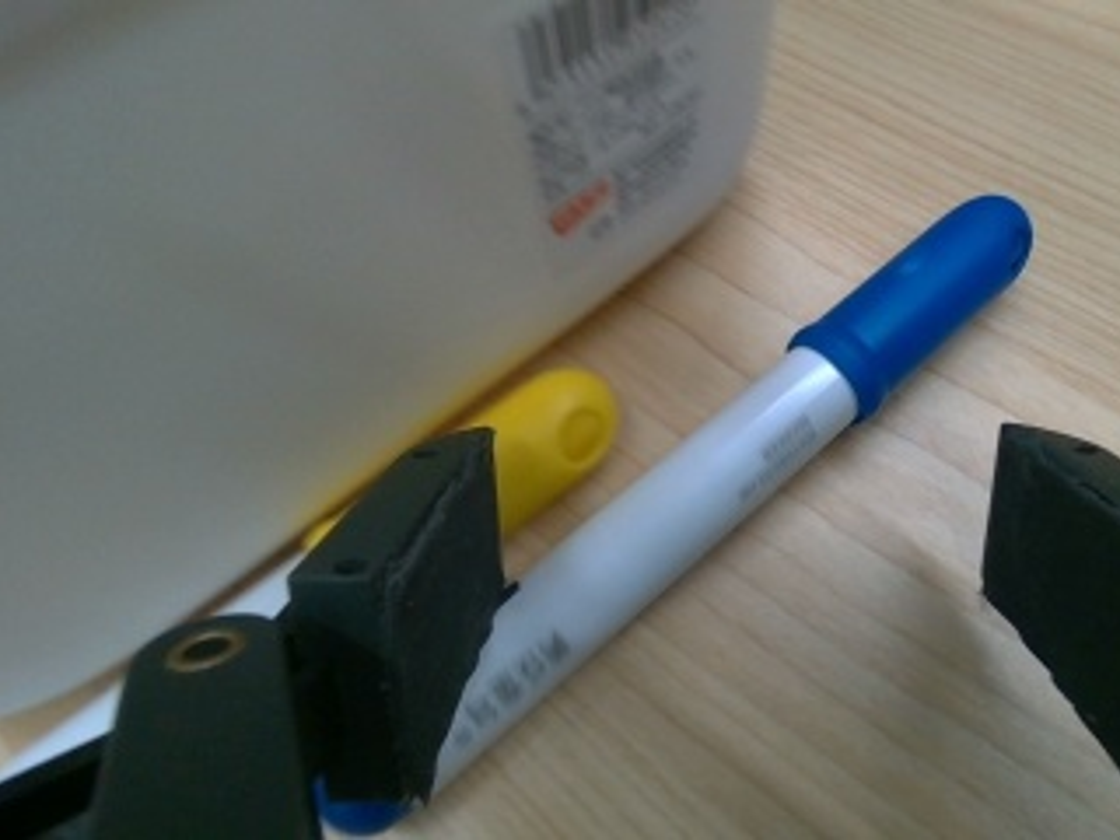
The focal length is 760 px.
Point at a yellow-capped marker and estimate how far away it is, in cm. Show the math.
Location: (551, 421)
Edge pixels: (512, 394), (572, 485)
Size in the image = sqrt((572 - 512)^2 + (485 - 394)^2) = 109 px
True size: about 1.6 cm
Depth = focal length * true size / size in the image = 760 * 1.6 / 109 = 11.2 cm
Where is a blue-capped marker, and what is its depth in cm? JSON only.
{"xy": [631, 551], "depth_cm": 10.2}
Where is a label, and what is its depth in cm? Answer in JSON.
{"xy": [603, 50], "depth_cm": 8.2}
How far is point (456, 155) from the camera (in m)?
0.078
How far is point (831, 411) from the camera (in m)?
0.111
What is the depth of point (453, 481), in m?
0.075
